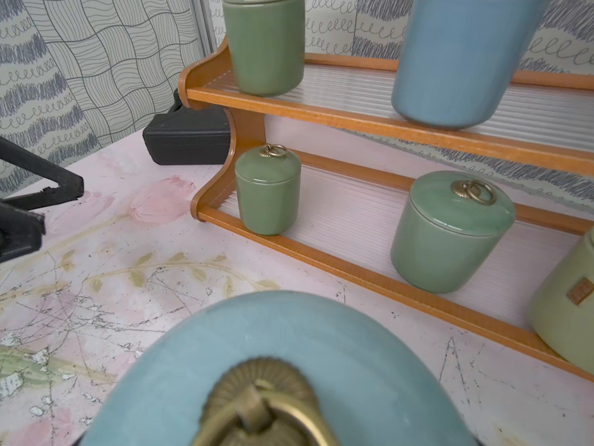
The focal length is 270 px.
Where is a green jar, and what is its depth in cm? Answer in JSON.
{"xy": [265, 25], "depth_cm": 22.5}
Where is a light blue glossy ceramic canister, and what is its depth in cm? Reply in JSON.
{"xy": [465, 38], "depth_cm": 16.0}
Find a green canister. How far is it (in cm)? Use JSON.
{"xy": [460, 214], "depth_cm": 21.4}
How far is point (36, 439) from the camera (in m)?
0.229
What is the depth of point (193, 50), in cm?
66.4
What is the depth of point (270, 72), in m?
0.252
